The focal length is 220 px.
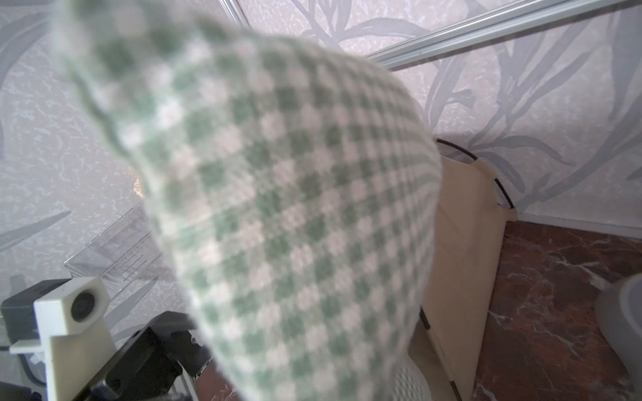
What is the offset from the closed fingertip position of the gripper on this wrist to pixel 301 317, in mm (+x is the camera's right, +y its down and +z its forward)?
(-4, -17, -24)

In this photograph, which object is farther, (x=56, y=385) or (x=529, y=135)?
(x=529, y=135)

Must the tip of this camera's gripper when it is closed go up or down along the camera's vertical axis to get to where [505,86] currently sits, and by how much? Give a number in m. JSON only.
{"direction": "up", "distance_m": 0.240}

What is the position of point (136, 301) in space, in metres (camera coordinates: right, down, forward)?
(-0.443, 0.235, 0.565)

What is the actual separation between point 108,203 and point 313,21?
60.0 cm

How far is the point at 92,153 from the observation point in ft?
1.559

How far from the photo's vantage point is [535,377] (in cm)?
34.4

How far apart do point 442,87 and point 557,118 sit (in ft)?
0.624

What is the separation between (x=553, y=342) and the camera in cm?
35.9

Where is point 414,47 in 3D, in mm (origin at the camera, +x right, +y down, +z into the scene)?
(180, -256, 402)

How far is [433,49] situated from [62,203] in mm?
758

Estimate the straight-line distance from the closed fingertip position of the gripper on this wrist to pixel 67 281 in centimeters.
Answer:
21.0

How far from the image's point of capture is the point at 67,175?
455 mm

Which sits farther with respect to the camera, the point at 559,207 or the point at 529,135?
the point at 559,207

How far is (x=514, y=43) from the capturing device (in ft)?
1.155

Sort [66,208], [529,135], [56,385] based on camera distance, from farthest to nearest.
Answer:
1. [66,208]
2. [529,135]
3. [56,385]

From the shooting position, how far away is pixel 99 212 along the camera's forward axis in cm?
49.7

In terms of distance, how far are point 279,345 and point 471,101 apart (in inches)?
21.21

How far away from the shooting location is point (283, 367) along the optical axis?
0.229ft

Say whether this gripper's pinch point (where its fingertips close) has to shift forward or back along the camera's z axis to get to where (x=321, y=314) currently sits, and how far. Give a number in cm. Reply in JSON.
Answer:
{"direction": "back", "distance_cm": 2.2}

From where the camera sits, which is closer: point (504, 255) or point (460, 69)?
point (460, 69)

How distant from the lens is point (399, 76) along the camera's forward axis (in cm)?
48.7

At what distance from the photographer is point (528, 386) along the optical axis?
34.1 cm

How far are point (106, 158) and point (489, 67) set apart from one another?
774 mm

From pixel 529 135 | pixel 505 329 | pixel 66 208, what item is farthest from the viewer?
pixel 66 208

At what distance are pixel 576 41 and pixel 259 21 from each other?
0.629 meters

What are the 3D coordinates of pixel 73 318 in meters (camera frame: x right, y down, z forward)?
(-0.174, 0.079, 0.163)
